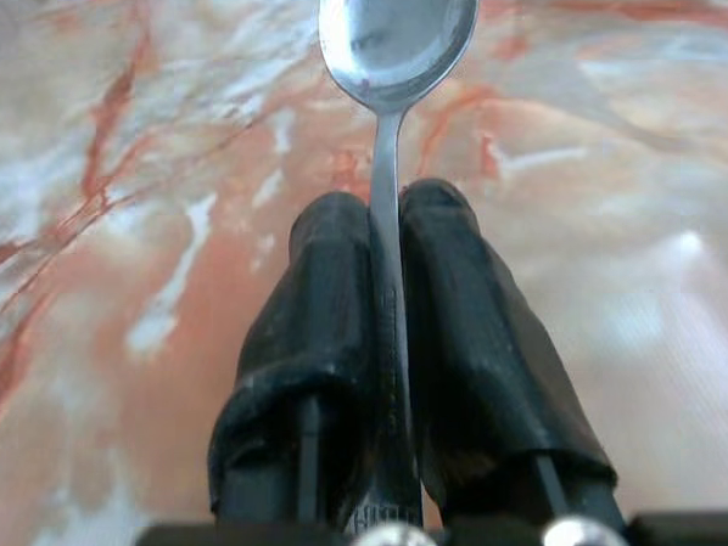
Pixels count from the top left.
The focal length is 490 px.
[request] Distance from camera: which is greater, the silver spoon at x=393, y=37 or pixel x=441, y=118?
[reply] From the camera's viewpoint, the farther of the silver spoon at x=393, y=37 and pixel x=441, y=118 is pixel x=441, y=118.
[request] How far into the scene is pixel x=66, y=243, counting from the camera?
[reply] The camera sees pixel x=66, y=243 at a depth of 19.8 cm.
[request] Which is nearer to the camera, would you say: pixel x=614, y=17 or pixel x=218, y=232?
[reply] Between pixel x=614, y=17 and pixel x=218, y=232, the one that comes first in depth is pixel x=218, y=232.
[request] Which is closer to where the photo was taken from, pixel x=424, y=60 or pixel x=210, y=242?
[reply] Depth-wise, of pixel x=424, y=60 and pixel x=210, y=242, the nearer is pixel x=424, y=60.
[request] Is distance camera to pixel x=275, y=44 smaller than 50 cm?
[reply] Yes.
[request] Checking: how far is the silver spoon at x=393, y=37 from pixel x=218, y=232?
[reply] Pixel x=218, y=232 lies at a distance from the silver spoon at x=393, y=37 of about 9.6 cm.
